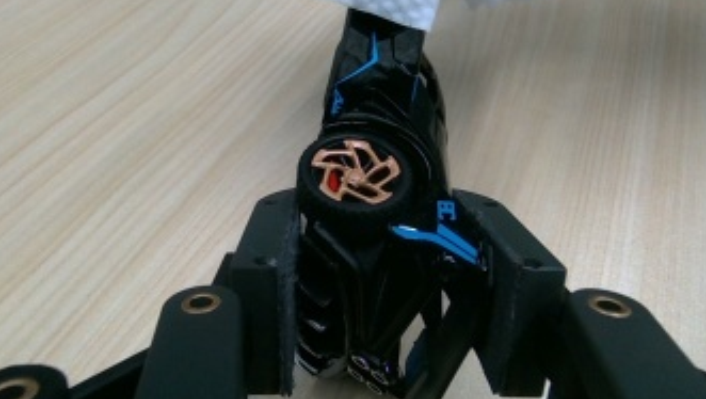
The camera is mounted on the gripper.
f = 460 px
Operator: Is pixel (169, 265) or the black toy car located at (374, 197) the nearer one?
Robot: the black toy car located at (374, 197)
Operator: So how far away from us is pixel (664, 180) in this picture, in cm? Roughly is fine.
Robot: roughly 18 centimetres
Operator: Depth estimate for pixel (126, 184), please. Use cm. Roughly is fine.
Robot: roughly 17 centimetres
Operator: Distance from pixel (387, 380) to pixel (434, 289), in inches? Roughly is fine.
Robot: roughly 1 inch
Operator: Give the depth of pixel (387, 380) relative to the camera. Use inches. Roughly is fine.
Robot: roughly 4 inches
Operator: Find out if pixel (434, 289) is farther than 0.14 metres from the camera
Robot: nope
